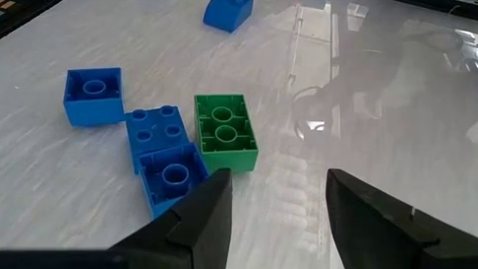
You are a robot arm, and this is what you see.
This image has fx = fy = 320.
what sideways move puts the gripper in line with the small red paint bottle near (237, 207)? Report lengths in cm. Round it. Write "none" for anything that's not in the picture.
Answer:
none
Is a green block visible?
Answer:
yes
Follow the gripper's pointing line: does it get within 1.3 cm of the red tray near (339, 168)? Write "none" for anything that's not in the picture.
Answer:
none
